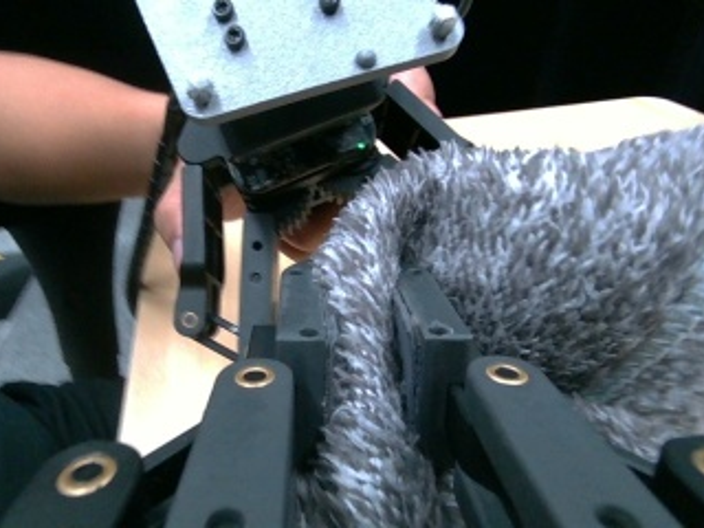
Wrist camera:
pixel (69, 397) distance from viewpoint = 32 cm
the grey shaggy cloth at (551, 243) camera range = 9 cm
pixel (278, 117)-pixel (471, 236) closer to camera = pixel (471, 236)
